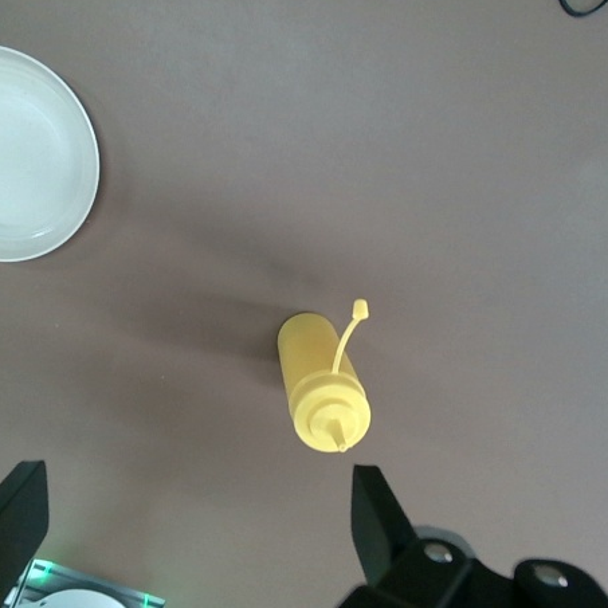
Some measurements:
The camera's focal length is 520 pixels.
Operator: What advance is still needed to bring the fingertips level with the yellow squeeze bottle?
Robot: 23.2 cm
Operator: Quick one: lateral offset from the jaws to the yellow squeeze bottle?
Robot: 8.4 cm right
